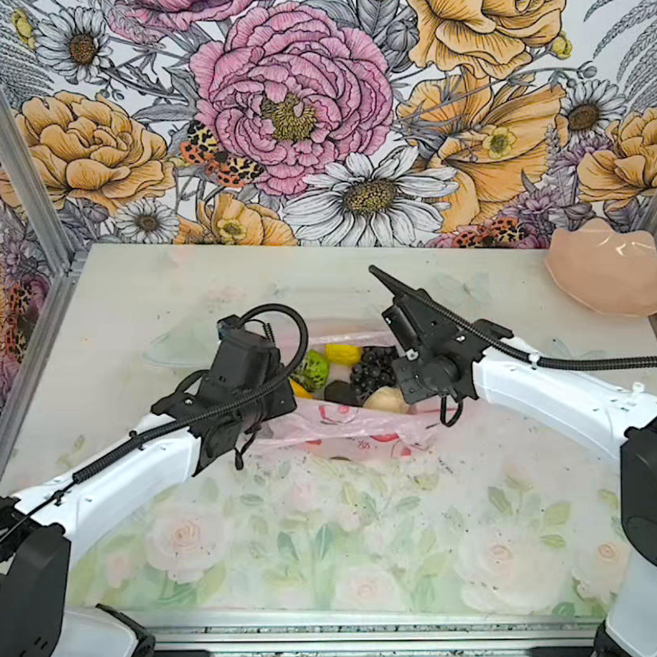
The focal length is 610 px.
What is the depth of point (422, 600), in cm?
82.3
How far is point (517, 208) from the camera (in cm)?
119.9
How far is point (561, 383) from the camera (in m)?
0.570
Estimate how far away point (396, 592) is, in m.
0.827
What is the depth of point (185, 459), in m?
0.592
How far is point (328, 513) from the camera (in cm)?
90.0
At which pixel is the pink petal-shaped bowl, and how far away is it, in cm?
(617, 271), 121.0 cm
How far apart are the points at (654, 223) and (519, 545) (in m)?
0.704
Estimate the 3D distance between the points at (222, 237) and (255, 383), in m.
0.619
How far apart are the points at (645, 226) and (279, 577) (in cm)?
96.4
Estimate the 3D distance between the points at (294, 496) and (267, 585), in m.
0.136
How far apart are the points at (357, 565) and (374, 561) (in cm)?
2.4
